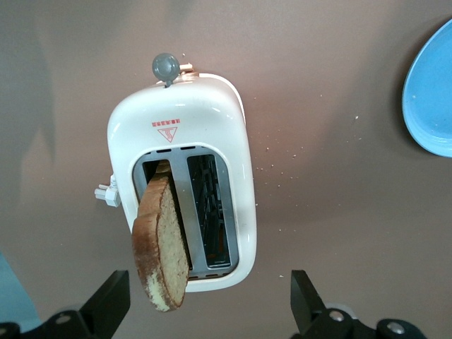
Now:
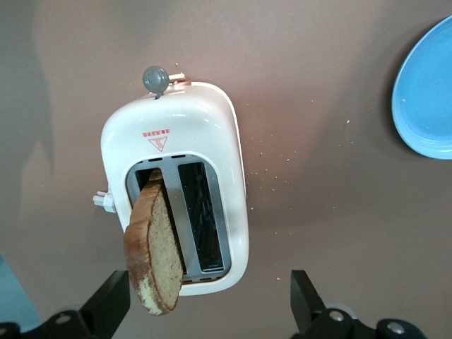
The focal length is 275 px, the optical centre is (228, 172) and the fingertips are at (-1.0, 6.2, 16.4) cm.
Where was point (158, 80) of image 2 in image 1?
[168, 68]
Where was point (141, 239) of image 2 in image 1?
[150, 232]
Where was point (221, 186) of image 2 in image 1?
[231, 180]
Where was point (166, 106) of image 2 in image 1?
[176, 95]
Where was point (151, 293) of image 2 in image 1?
[159, 289]
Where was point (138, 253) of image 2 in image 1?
[147, 247]
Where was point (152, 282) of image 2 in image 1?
[161, 277]
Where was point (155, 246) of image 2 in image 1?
[163, 240]
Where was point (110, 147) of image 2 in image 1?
[117, 137]
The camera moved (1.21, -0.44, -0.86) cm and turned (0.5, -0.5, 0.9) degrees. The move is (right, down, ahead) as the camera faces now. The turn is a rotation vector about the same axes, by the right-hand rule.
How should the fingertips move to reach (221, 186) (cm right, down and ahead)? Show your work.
Same point in image 1: (231, 180)
Lens distortion: small
Corrected for the turn = (231, 180) rotated by (-0.5, 0.5, -0.9) degrees = (234, 182)
Disparity in x = 234 − 221 = 13 px
Pixels from centre = 234 − 228 = 6 px
Depth = (focal length × move right − pixels from centre × move ahead) / disparity = (275 × 1.21 − 6 × (-0.86)) / 13 = (332.75 − (-5.16)) / 13 = 337.91 / 13 = 26.0 cm
Right of the camera = (x − centre x) × depth / focal length = (221 − 228) × 26.0 / 275 = -0.7 cm
Down from the camera = (y − centre y) × depth / focal length = (186 − 172) × 26.0 / 275 = 1.3 cm
Offset = (right, down, depth) − fingertips = (-0.7, 1.3, 26.0) − (-1.0, 6.2, 16.4) = (0.3, -4.9, 9.6) cm
Would closing now pinch that exact spot? no
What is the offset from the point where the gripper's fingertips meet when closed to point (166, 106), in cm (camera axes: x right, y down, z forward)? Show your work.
Same point in image 1: (176, 95)
Lens distortion: small, but the parallax is too slight for a reliable depth
Estimated depth ≈ 23.6 cm
Right of the camera = (x − centre x) × depth / focal length = (166 − 228) × 23.6 / 275 = -5.3 cm
Down from the camera = (y − centre y) × depth / focal length = (106 − 172) × 23.6 / 275 = -5.7 cm
Offset = (right, down, depth) − fingertips = (-5.3, -5.7, 23.6) − (-1.0, 6.2, 16.4) = (-4.3, -11.9, 7.2) cm
Would closing now pinch that exact spot? no
